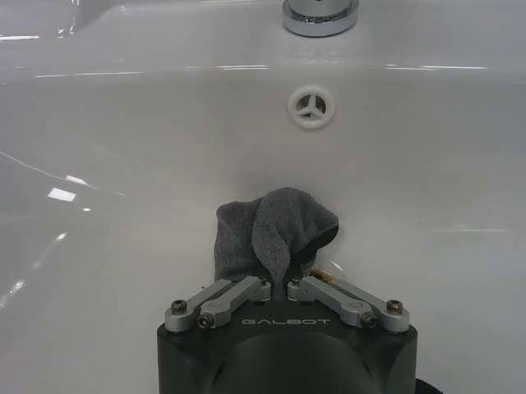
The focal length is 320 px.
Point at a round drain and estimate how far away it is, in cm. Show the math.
Position in the image: (311, 104)
Edges: (288, 107), (334, 107)
Size in the image = 334 - 288 = 46 px
Physical size ≈ 2.8 cm
Distance = focal length * physical size / size in the image = 320 * 2.8 / 46 = 19.5 cm
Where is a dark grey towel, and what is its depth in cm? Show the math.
Position in the image: (271, 235)
Edges: (218, 221), (316, 254)
Size in the image = sqrt((316 - 218)^2 + (254 - 221)^2) = 103 px
Physical size ≈ 6.6 cm
Distance = focal length * physical size / size in the image = 320 * 6.6 / 103 = 20.5 cm
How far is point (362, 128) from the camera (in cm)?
19.9
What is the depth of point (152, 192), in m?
0.250
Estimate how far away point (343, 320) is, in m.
0.120
